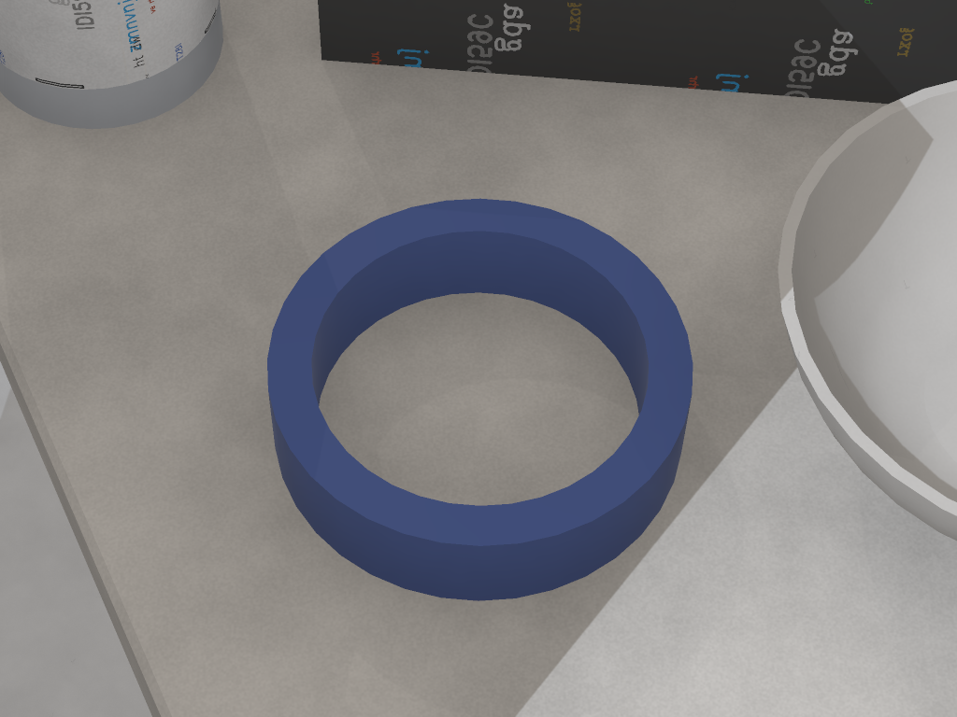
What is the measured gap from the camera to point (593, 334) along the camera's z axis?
48.8cm

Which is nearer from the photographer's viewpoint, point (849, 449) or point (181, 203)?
point (849, 449)

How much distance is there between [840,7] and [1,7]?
0.209m

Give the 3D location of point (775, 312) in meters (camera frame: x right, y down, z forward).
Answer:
(0.073, -0.011, 0.493)

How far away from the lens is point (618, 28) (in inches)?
20.43

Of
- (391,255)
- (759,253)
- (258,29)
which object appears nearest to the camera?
(391,255)

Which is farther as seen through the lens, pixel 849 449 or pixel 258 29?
pixel 258 29

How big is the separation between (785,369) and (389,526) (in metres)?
0.113

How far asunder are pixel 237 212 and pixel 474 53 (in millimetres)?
77

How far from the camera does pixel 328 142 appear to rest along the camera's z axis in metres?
0.522

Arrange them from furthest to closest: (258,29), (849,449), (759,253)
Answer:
(258,29)
(759,253)
(849,449)

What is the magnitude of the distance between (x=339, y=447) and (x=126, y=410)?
6.3 centimetres

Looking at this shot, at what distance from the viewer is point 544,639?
43.9 centimetres

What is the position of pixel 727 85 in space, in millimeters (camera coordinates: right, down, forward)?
(66, -72, 532)

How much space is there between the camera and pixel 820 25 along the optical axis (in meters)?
0.512

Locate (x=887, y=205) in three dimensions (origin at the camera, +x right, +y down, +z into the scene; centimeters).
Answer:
(9.8, -3.6, 48.0)

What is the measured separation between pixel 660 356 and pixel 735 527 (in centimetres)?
4.3

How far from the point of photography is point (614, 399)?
0.477 metres

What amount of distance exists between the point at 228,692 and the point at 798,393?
0.499 ft

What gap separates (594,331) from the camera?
1.596 ft

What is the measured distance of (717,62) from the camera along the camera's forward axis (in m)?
0.526

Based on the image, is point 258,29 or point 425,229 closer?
point 425,229

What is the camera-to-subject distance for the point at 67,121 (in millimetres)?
522
